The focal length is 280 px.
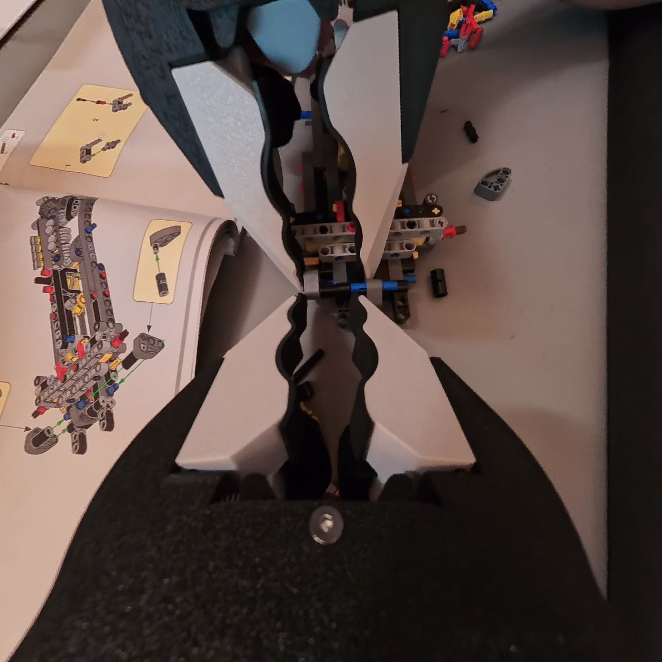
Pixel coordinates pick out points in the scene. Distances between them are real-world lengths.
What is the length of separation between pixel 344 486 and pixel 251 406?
0.283 ft

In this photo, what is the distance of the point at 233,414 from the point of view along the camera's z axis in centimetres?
7.5

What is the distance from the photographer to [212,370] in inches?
3.52

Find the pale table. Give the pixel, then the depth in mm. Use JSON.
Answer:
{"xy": [519, 358], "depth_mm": 158}

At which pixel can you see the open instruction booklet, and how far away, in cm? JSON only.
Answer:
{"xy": [107, 286], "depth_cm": 14.8}

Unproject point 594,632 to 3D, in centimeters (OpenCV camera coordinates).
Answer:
(3.9, 4.5, 4.1)

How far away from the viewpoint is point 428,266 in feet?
0.572

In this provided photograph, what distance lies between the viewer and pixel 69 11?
0.798ft

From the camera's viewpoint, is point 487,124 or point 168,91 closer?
point 168,91

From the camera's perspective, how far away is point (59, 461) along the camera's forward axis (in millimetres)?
138

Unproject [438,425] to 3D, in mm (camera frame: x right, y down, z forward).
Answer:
(28, 25, 72)

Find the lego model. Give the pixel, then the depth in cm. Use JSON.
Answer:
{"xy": [334, 252], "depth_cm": 15.5}

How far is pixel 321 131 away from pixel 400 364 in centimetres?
18.1

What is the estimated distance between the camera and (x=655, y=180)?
17.0cm

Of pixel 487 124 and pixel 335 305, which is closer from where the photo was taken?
pixel 335 305

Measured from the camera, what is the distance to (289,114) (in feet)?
0.406

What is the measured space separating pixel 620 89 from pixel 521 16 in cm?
11.2

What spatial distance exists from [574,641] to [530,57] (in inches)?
13.87

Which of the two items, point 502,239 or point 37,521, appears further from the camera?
point 502,239

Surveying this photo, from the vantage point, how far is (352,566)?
45 millimetres
